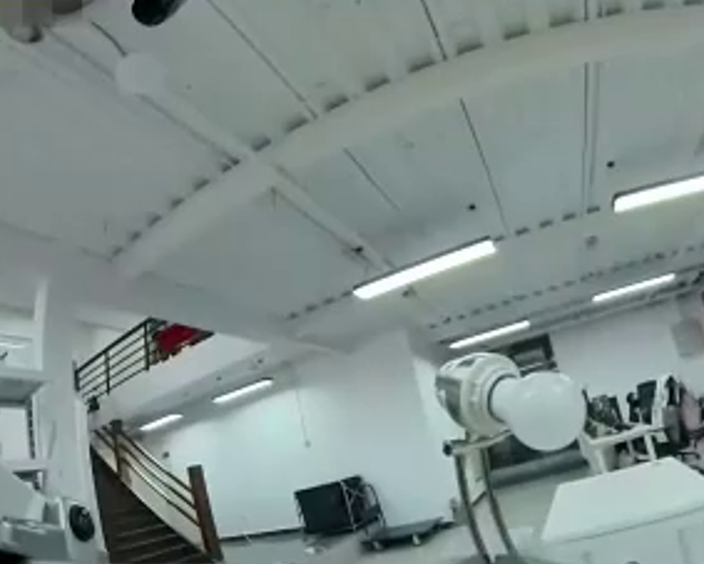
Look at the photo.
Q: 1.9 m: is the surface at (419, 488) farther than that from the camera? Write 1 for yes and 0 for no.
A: 1
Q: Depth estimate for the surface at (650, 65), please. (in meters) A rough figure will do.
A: 1.7 m.
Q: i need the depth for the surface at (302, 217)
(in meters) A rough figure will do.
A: 3.0 m.
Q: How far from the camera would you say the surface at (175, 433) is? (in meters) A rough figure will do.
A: 6.1 m.
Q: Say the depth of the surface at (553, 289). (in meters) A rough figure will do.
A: 4.6 m.
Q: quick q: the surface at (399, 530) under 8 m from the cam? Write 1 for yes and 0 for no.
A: 1
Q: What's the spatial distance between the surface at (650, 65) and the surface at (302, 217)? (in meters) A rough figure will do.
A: 2.6 m.
